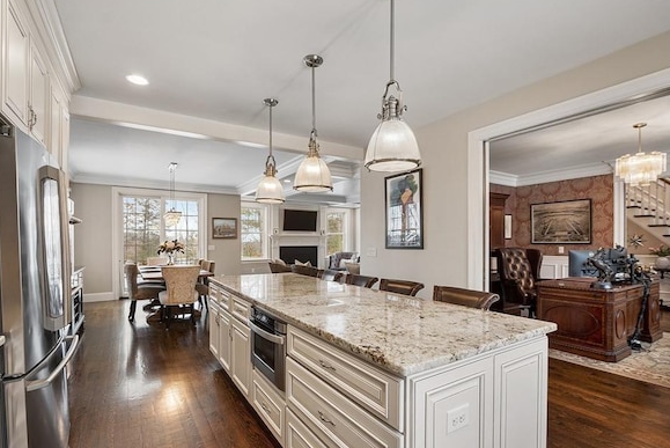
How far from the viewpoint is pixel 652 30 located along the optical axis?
2.10 m

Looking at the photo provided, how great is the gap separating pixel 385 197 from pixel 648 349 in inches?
135

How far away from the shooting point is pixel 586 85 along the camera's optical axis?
250 cm

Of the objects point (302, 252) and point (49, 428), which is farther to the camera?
point (302, 252)

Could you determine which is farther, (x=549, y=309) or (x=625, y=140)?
(x=625, y=140)

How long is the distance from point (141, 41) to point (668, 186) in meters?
8.34

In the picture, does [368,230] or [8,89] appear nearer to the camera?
[8,89]

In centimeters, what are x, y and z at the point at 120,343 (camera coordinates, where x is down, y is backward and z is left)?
(144, -416, 256)

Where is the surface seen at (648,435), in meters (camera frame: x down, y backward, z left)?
(1.33, -2.06, -1.97)

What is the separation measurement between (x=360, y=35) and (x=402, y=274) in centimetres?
277

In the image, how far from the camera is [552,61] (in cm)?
249

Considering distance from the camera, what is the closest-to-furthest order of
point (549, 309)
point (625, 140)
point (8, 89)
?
point (8, 89)
point (549, 309)
point (625, 140)

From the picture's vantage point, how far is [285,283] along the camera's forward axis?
3.12 metres

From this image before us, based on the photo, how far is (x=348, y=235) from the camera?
1181 centimetres

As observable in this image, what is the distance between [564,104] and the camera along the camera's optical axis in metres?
2.62

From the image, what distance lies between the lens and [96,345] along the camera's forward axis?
4052mm

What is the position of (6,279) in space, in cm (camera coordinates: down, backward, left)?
(23, -144, 135)

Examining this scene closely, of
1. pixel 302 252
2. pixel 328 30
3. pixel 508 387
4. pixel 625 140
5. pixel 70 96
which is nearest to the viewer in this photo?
pixel 508 387

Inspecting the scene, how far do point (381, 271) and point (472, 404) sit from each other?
130 inches

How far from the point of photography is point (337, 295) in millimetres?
2401

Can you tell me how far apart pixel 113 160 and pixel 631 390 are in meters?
7.17

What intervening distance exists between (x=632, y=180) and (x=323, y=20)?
4.20 meters

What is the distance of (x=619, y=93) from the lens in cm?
231
